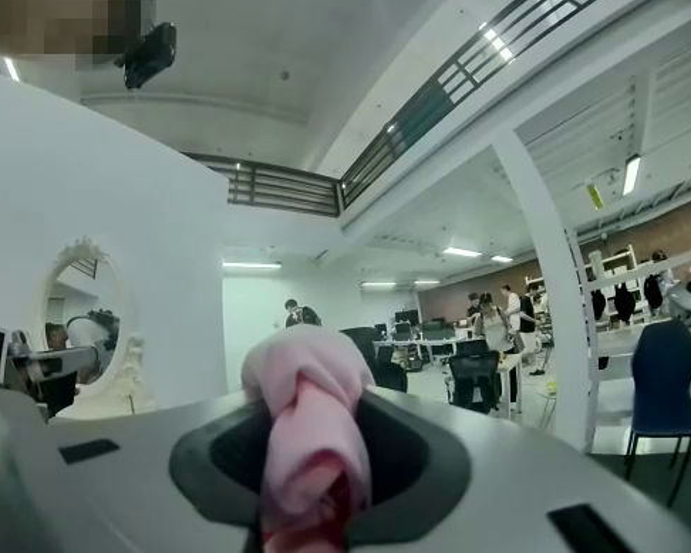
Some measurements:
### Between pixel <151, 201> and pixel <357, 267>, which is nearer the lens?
pixel <151, 201>

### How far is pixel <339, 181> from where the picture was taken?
about 3.81 metres

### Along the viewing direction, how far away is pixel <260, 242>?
about 2.97 metres

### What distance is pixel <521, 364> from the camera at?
about 2.30 metres

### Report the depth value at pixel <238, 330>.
about 3.32 metres

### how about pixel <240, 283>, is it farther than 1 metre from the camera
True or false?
true

